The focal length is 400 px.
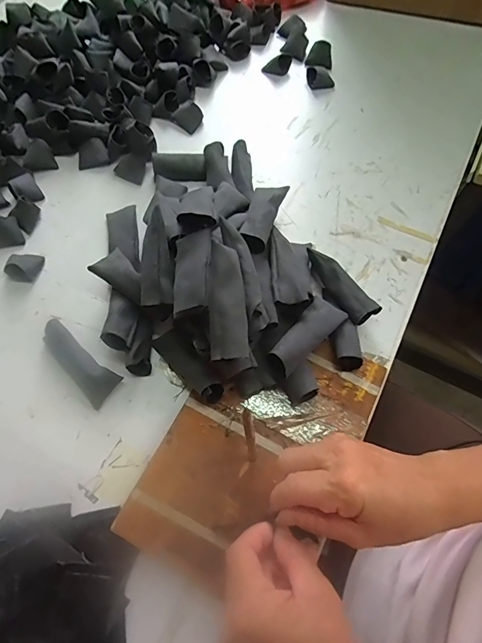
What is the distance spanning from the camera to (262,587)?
227 millimetres

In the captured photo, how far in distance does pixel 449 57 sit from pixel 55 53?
0.674 m

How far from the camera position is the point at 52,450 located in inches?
16.45

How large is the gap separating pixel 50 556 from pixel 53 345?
0.206 metres

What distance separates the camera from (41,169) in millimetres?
567

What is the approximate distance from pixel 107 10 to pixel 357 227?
539 millimetres

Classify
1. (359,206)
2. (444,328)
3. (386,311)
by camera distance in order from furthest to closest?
(444,328)
(359,206)
(386,311)

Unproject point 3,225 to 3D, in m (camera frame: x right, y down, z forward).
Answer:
(-0.304, -0.123, 0.511)

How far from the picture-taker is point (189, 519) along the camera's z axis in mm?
378

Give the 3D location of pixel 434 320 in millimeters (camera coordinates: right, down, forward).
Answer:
(518, -2, 1067)

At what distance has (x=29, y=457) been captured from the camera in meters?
0.415

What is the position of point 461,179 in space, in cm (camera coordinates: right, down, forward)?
(32.2, -20.8, 58.3)

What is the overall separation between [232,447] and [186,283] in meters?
0.172

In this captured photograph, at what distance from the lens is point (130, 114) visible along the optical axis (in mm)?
582

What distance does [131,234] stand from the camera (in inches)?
20.15

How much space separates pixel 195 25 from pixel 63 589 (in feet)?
2.545

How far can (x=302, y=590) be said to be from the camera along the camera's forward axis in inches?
9.21

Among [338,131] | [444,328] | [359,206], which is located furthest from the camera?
[444,328]

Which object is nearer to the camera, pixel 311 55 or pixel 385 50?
pixel 311 55

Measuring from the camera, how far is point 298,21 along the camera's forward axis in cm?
68.6

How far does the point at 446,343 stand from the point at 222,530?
931mm

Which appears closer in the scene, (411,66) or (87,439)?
(87,439)

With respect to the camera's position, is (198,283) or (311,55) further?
(311,55)
